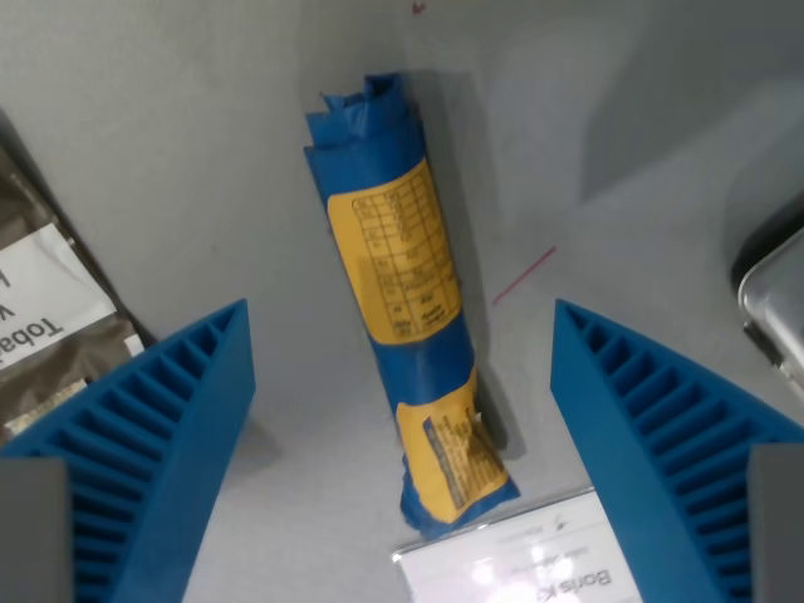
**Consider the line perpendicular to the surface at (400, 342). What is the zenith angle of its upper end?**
22°

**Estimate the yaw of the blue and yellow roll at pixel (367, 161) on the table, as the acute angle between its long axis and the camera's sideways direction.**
74°

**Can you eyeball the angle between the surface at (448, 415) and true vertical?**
74°

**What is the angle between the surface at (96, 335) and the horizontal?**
6°

